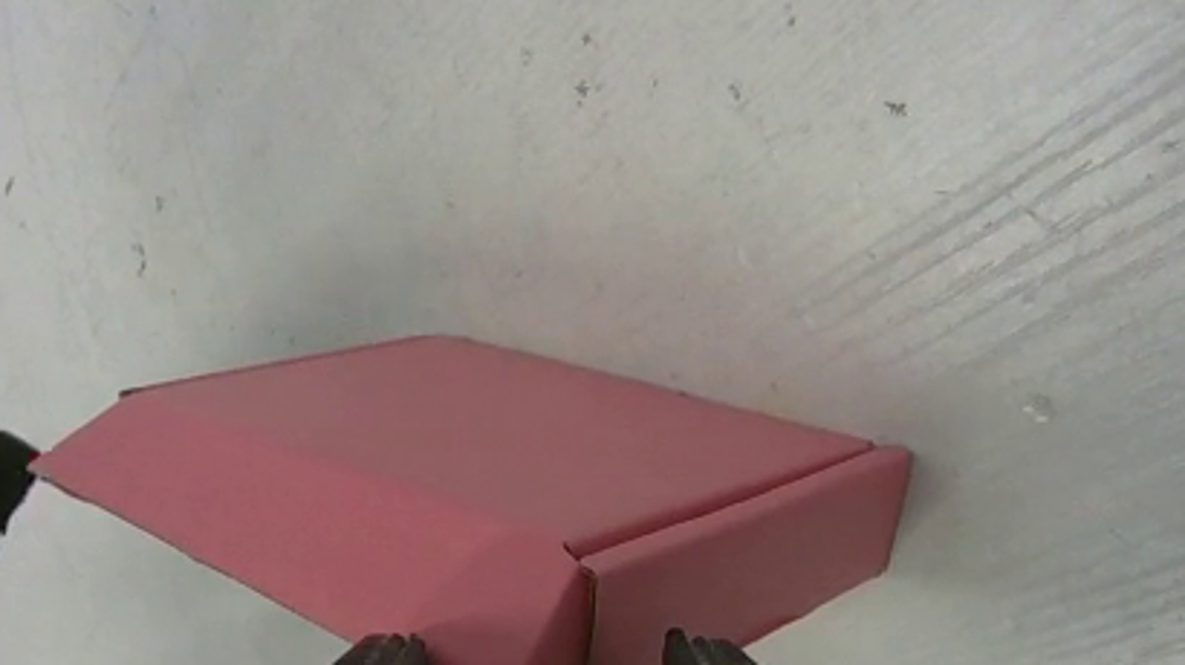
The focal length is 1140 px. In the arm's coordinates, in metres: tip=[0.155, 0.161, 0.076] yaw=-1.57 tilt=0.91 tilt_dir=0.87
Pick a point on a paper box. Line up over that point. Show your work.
Paper box: pixel (539, 516)
Going straight down, the gripper lands at: (532, 613)
Gap right in the image ≈ -0.004 m
Gap up in the image ≈ 0.011 m
Image right, in the arm's axes = (cos(yaw), sin(yaw)) = (cos(-1.57), sin(-1.57)) = (0.001, -1.000)
Image up, in the arm's axes = (-sin(yaw), cos(yaw)) = (1.000, 0.001)
Move = gap right × image right + gap up × image up = -0.004 × (0.001, -1.000) + 0.011 × (1.000, 0.001) = (0.011, 0.004) m
Target = tip + move = (0.155, 0.161) + (0.011, 0.004) = (0.166, 0.165) m
Distance to move = √(0.011² + 0.004²) = 0.012 m
Lined up to begin with (within 0.02 m)? 0.012 < 0.02, so yes
